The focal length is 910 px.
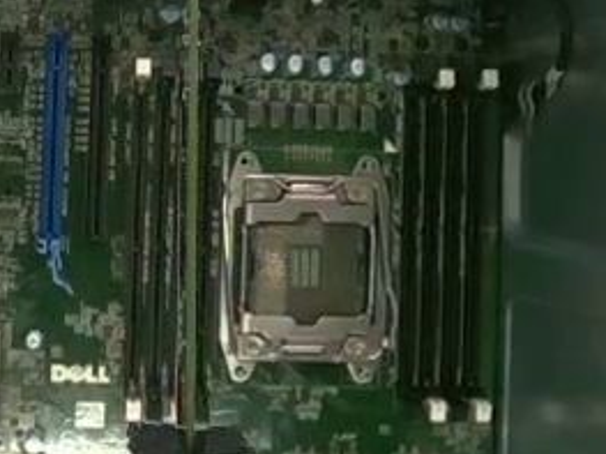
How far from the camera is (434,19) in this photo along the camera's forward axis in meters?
0.42

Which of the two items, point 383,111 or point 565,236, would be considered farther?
point 383,111

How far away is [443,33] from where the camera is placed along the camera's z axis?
429mm

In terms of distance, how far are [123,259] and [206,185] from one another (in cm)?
5.0

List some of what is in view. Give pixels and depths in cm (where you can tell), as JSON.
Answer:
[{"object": "ram", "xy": [190, 222]}, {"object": "processor socket", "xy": [296, 268], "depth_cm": 41.9}, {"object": "motherboard", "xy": [8, 245], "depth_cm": 39.1}]

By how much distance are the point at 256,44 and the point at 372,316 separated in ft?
0.44

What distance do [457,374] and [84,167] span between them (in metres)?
0.19

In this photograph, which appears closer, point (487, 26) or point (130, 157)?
point (130, 157)

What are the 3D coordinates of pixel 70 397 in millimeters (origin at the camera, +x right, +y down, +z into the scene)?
(-103, 76, 403)

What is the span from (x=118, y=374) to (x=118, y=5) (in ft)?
0.54

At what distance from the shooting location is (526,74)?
0.42m

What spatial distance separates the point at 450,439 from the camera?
44.4 cm

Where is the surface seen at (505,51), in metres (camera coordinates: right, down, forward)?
(0.092, -0.082, 0.434)

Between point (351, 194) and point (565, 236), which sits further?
point (351, 194)

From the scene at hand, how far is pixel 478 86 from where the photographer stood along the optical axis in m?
0.43

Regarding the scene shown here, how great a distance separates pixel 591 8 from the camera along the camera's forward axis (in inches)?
14.36

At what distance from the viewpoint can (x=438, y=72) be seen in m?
0.41

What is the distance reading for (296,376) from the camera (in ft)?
1.40
